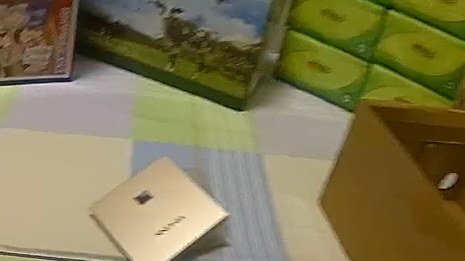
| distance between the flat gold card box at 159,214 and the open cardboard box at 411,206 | 21 centimetres. |
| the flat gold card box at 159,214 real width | 9 centimetres. |
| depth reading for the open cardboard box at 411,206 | 36 centimetres. |
